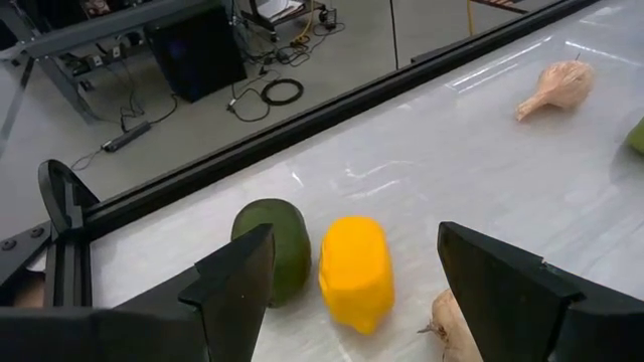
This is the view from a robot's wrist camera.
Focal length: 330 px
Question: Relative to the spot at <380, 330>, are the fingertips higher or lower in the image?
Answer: The fingertips are higher in the image.

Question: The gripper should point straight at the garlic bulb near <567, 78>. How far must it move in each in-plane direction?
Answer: Approximately 19.9 centimetres right and 4.6 centimetres up.

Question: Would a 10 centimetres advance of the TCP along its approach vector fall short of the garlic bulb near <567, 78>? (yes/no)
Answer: Yes.

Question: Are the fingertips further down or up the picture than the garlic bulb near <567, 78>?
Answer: The fingertips are further down in the picture.

